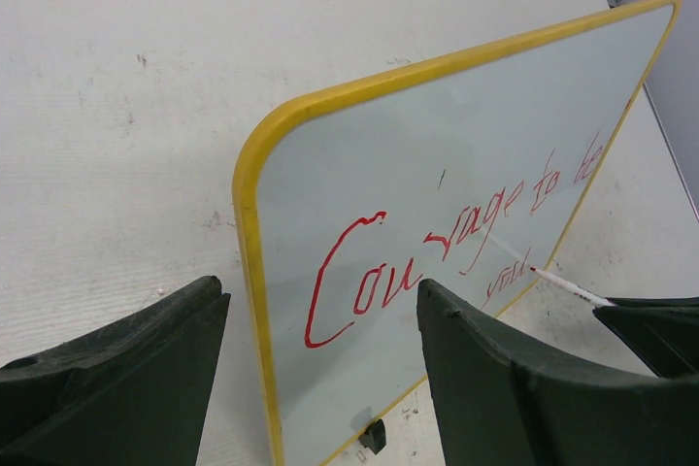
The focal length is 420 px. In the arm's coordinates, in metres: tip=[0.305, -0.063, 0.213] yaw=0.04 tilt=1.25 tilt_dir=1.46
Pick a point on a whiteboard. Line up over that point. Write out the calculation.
Whiteboard: at (416, 172)
Spot straight below the gripper: (293, 298)
Offset right in the image: about 0.043 m
Offset up in the image: about 0.053 m
Image right, in the arm's axes = (cos(yaw), sin(yaw)) = (cos(0.04), sin(0.04)) = (0.999, 0.040)
Image up, in the arm's axes = (-sin(yaw), cos(yaw)) = (-0.040, 0.999)
Move = offset right * image right + offset up * image up = 0.043 * (0.999, 0.040) + 0.053 * (-0.040, 0.999) = (0.041, 0.055) m
New position = tip + move = (0.305, -0.063) + (0.041, 0.055) = (0.346, -0.008) m
Distance to move = sqrt(0.041^2 + 0.055^2) = 0.069 m
Lined up before the move (within 0.02 m)? 0.069 >= 0.02, so no
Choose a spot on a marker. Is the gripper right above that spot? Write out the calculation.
Marker: at (553, 279)
Spot straight below the gripper: (293, 298)
Offset right in the image: about 0.318 m
Offset up in the image: about 0.068 m
Image right, in the arm's axes = (cos(yaw), sin(yaw)) = (cos(0.04), sin(0.04)) = (0.999, 0.040)
Image up, in the arm's axes = (-sin(yaw), cos(yaw)) = (-0.040, 0.999)
Move = offset right * image right + offset up * image up = 0.318 * (0.999, 0.040) + 0.068 * (-0.040, 0.999) = (0.315, 0.081) m
New position = tip + move = (0.305, -0.063) + (0.315, 0.081) = (0.620, 0.018) m
Distance to move = sqrt(0.315^2 + 0.081^2) = 0.325 m
Lined up (within 0.02 m)? 0.325 >= 0.02, so no
